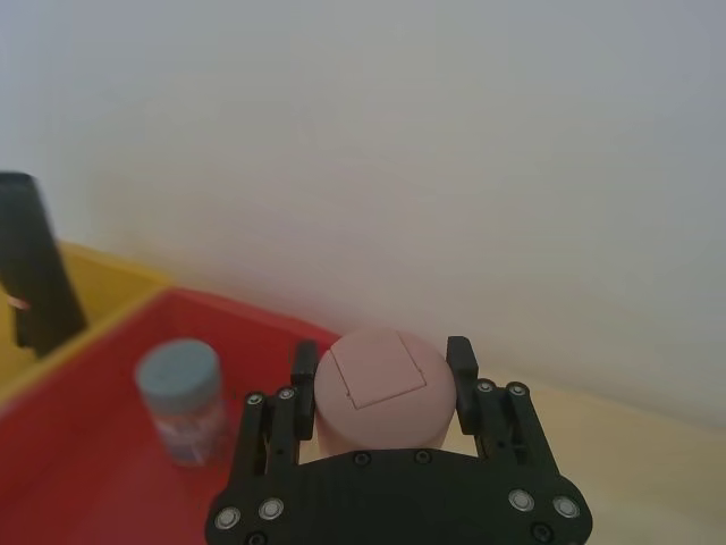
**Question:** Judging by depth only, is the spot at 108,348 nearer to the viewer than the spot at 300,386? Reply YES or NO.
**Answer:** NO

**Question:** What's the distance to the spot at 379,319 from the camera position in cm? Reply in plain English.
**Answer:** Around 36.5 cm.

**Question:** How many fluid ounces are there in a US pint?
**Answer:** There are 16 US fluid ounces in a US pint.

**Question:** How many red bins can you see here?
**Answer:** There is one red bin.

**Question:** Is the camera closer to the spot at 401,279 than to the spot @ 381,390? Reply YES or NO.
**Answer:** NO

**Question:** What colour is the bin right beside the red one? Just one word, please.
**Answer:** Yellow

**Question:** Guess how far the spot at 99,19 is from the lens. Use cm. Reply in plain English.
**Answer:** Around 32.9 cm.

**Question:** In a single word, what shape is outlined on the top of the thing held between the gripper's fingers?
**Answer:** Square

